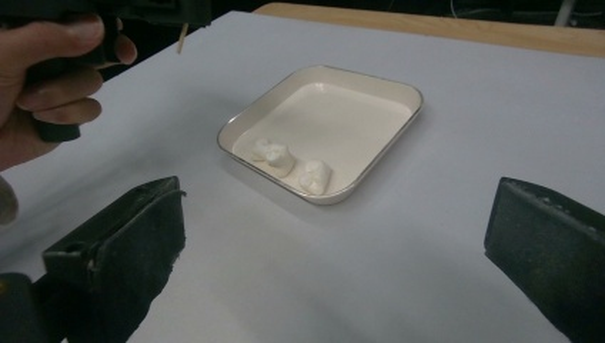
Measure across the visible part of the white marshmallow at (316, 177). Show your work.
Physical size ~ 2.0 cm
Edge pixels: (302, 172), (326, 181)
Size in the image = sqrt((326 - 302)**2 + (181 - 172)**2) = 26 px
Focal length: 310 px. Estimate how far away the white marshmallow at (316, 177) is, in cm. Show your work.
Depth = focal length * physical size / size in the image = 310 * 2.0 / 26 = 23.8 cm
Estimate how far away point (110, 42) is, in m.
0.201
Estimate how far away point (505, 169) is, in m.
0.220
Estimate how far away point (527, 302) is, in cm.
16.1
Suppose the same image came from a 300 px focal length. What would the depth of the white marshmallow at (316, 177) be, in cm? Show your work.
Depth = focal length * physical size / size in the image = 300 * 2.0 / 26 = 23.1 cm
